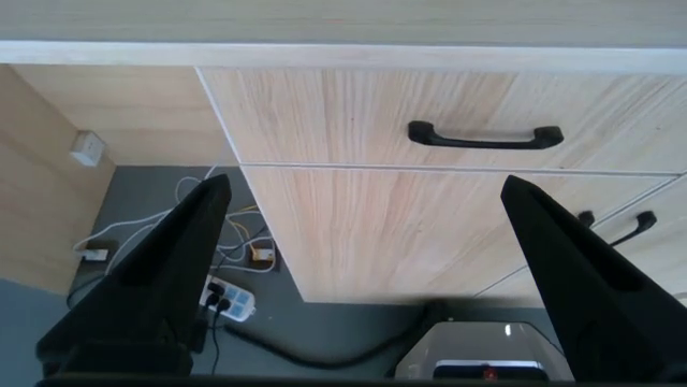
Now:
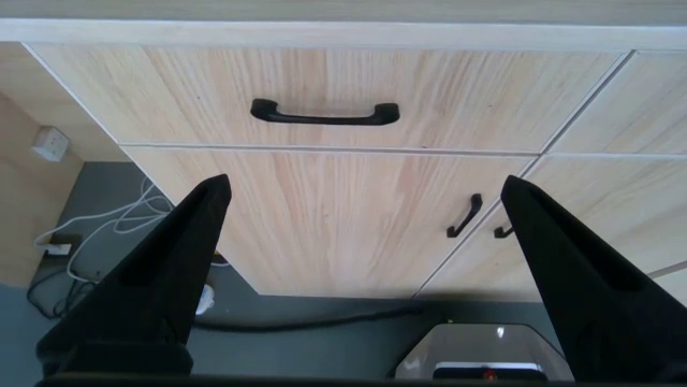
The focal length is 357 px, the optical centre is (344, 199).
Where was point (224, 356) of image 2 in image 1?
[271, 364]
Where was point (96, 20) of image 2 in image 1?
[286, 44]
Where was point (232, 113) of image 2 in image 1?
[380, 134]
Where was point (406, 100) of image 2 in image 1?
[571, 123]
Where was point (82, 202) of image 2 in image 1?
[116, 207]
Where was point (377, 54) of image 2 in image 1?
[570, 78]
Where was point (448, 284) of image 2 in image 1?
[504, 292]
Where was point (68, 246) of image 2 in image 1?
[105, 252]
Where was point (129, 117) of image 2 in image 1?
[266, 138]
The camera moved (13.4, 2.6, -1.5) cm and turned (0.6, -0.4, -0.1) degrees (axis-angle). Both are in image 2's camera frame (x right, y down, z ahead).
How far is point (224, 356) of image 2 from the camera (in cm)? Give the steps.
Match in image 1: (271, 364)
Lens distortion: small
Corrected for the turn = (271, 364) rotated by (-0.6, 0.4, 0.1) degrees = (273, 368)
Parallax in x = 273 - 224 = 49 px
Pixels from centre = 273 - 344 = -71 px
Depth = (focal length * move right - pixels from centre * move ahead) / parallax = (357 * 13.4 - (-71) * (-1.5)) / 49 = (4783.8 - 106.5) / 49 = 4677.3 / 49 = 95.5 cm
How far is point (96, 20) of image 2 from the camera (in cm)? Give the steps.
Match in image 1: (286, 44)
Lens distortion: small
Corrected for the turn = (286, 44) rotated by (-0.6, 0.4, 0.1) degrees = (289, 48)
Parallax in x = 289 - 96 = 193 px
Pixels from centre = 289 - 344 = -55 px
Depth = (focal length * move right - pixels from centre * move ahead) / parallax = (357 * 13.4 - (-55) * (-1.5)) / 193 = (4783.8 - 82.5) / 193 = 4701.3 / 193 = 24.4 cm
